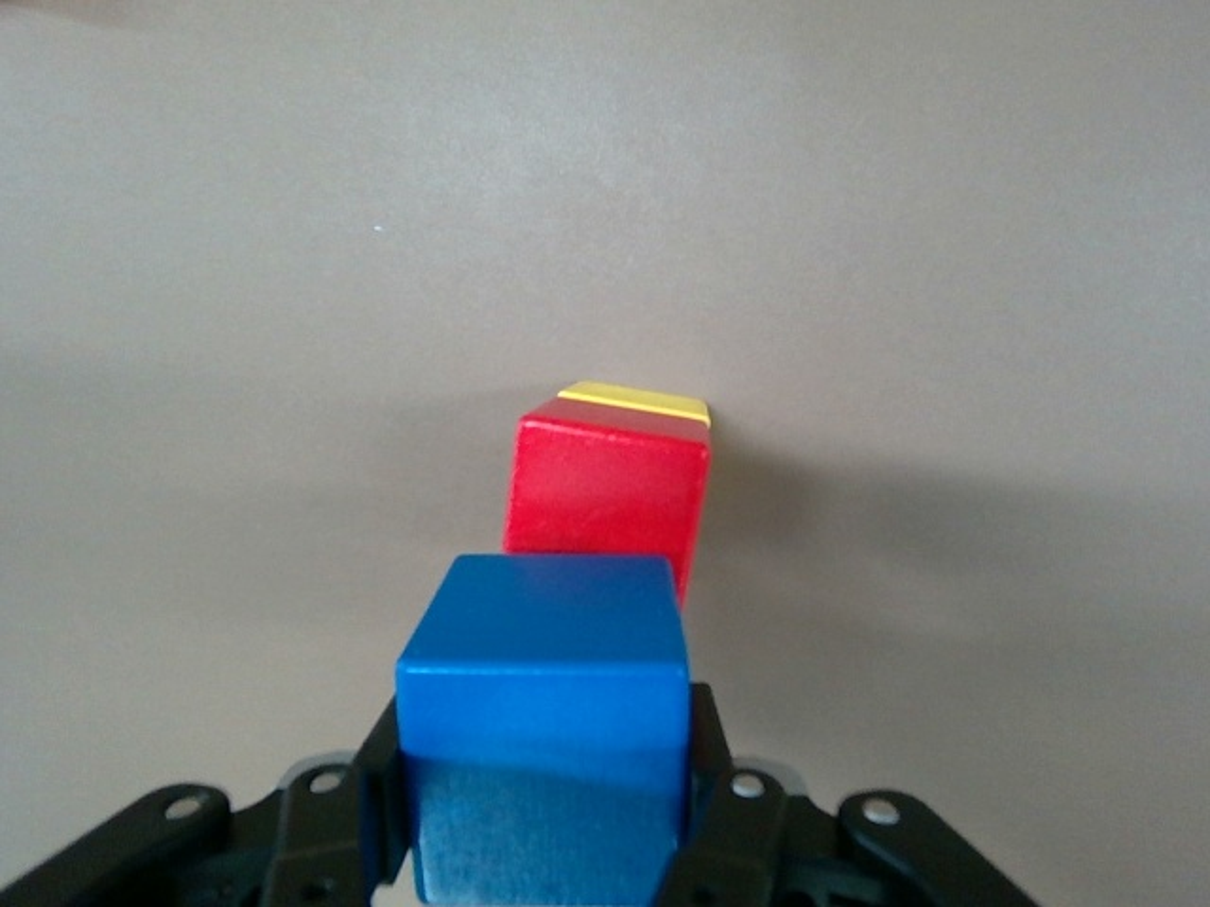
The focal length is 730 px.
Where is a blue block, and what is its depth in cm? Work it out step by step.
Position in the image: (543, 666)
Edges: (401, 730), (687, 730)
Size in the image = 687 − 401 = 286 px
Physical size ≈ 4.8 cm
Depth = focal length × physical size ÷ size in the image = 730 × 4.8 ÷ 286 = 12.3 cm
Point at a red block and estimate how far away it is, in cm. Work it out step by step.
Position in the image: (607, 477)
Edges: (512, 478), (698, 513)
Size in the image = √((698 − 512)² + (513 − 478)²) = 189 px
Physical size ≈ 4.7 cm
Depth = focal length × physical size ÷ size in the image = 730 × 4.7 ÷ 189 = 18.2 cm
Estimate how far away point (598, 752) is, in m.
0.125
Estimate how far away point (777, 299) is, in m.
0.265
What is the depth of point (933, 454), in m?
0.270
